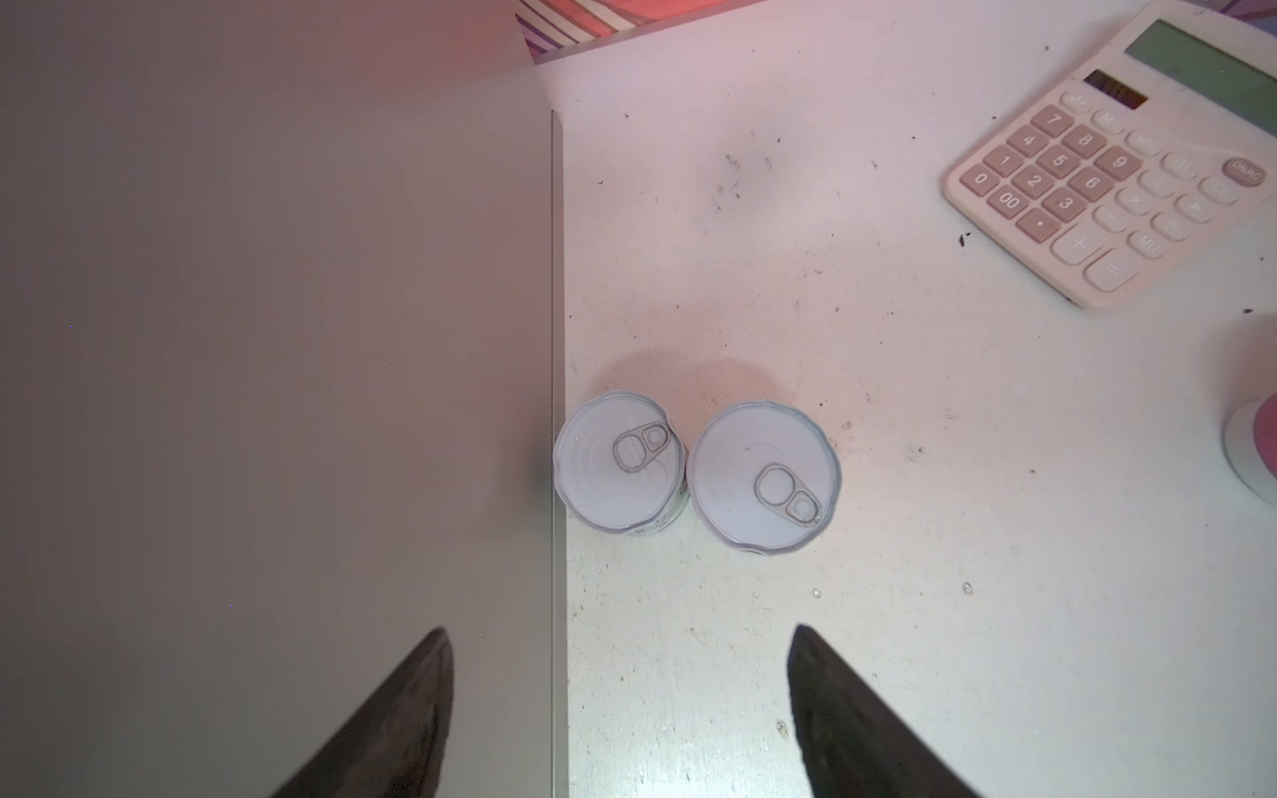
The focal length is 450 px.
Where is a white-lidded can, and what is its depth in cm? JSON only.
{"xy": [618, 447], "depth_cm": 25.0}
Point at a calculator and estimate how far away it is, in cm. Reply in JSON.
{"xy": [1128, 167], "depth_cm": 26.3}
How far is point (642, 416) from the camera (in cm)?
25.2
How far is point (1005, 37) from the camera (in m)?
0.329
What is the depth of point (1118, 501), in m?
0.240
